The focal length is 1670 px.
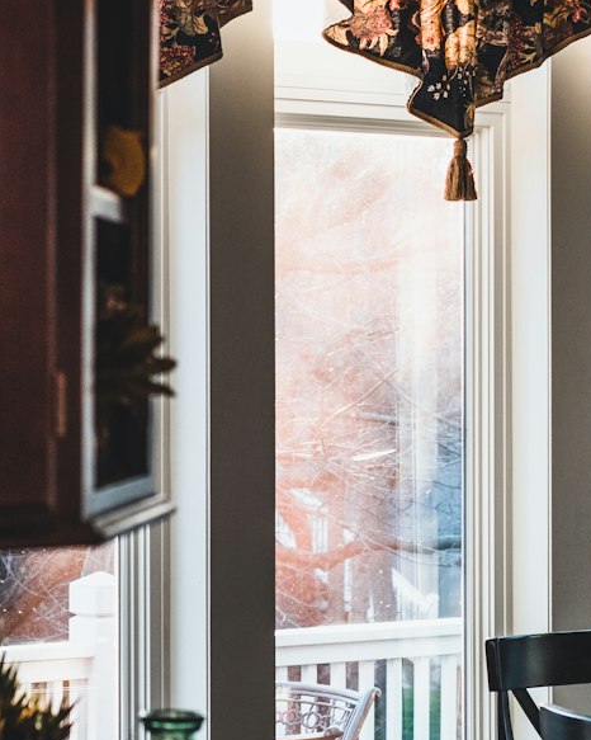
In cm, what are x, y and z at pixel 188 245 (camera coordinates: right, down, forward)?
(-21, -25, 331)

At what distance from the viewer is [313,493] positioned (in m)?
3.53

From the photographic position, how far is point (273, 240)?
11.0 feet

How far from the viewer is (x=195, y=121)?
328 cm

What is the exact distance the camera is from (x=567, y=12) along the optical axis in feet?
11.5

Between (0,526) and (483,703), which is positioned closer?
(0,526)

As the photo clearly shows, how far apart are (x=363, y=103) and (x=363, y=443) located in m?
0.73

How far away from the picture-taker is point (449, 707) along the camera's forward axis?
3.69 m

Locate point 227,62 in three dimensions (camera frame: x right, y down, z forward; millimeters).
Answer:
(-133, -604, 3280)

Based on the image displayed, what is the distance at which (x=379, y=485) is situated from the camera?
3.60 m

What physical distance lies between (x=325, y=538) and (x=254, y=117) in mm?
899

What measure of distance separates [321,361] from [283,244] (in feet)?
0.86

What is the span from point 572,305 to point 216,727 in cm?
120

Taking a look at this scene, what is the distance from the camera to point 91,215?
130cm

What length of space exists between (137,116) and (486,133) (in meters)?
2.22

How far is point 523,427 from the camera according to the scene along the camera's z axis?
12.1 feet

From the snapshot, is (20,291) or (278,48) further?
(278,48)

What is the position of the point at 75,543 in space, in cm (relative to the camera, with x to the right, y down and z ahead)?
(-17, 13, 127)

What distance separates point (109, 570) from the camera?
3310 mm

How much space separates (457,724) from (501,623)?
0.79 ft
